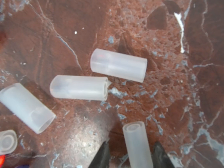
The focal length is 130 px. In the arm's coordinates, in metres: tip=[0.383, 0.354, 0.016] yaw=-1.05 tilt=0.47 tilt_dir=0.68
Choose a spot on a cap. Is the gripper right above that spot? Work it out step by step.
Cap: pixel (138, 149)
Spot straight below the gripper: (127, 146)
Gap right in the picture ≈ 0.008 m
Gap up in the picture ≈ -0.002 m
Picture right, in the arm's axes = (cos(yaw), sin(yaw)) = (cos(-1.05), sin(-1.05)) = (0.498, -0.867)
Picture up, in the arm's axes = (-sin(yaw), cos(yaw)) = (0.867, 0.498)
Move = gap right × picture right + gap up × picture up = 0.008 × (0.498, -0.867) + (-0.002) × (0.867, 0.498) = (0.002, -0.008) m
New position = tip + move = (0.383, 0.354) + (0.002, -0.008) = (0.385, 0.346) m
Length of the move = √(0.002² + (-0.008)²) = 0.008 m
Lined up (within 0.02 m)? 0.008 < 0.02, so yes
